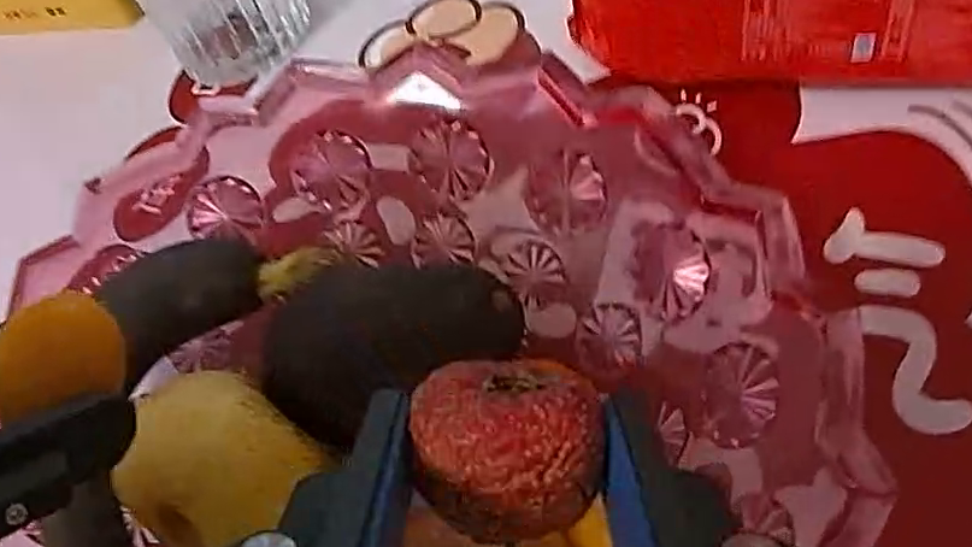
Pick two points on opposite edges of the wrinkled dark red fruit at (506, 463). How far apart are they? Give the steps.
Real span ≈ 2.9 cm
Edges: (504, 362), (508, 543)
Span in pixels = √((508 - 504)² + (543 - 362)²) = 181 px
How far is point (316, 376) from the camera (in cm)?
20.4
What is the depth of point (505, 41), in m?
0.339
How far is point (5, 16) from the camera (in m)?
0.426
